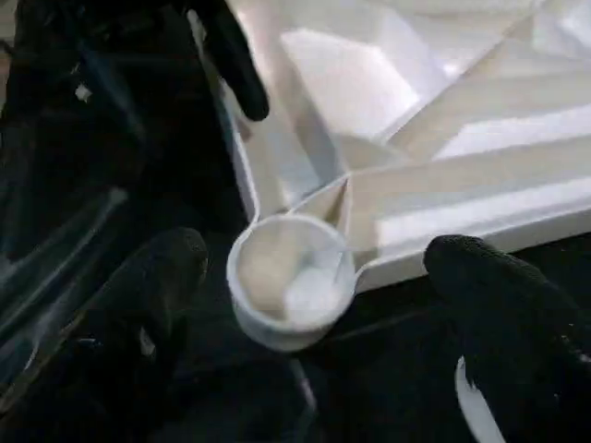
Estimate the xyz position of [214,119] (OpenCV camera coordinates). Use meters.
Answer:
(-0.056, -0.070, 0.243)

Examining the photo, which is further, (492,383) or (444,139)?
(444,139)

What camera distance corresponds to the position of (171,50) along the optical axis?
28.6 centimetres

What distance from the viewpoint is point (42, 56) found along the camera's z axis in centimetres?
26.0

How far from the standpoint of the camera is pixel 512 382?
6.6 centimetres

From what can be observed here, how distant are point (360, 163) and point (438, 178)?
4.1 cm

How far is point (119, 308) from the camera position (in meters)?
0.066

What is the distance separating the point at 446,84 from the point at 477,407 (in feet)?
0.706

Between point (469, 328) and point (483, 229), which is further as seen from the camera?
point (483, 229)

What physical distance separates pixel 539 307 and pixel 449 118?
20.4 cm

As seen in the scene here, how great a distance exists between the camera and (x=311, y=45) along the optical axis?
0.272 metres

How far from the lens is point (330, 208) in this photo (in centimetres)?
17.1

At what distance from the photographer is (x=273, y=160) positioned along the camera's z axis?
0.718ft

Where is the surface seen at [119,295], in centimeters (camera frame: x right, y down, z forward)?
(-3.5, 1.4, 7.0)

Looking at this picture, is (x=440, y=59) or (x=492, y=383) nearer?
(x=492, y=383)

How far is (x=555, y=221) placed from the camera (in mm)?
179

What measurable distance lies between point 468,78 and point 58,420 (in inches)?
12.02
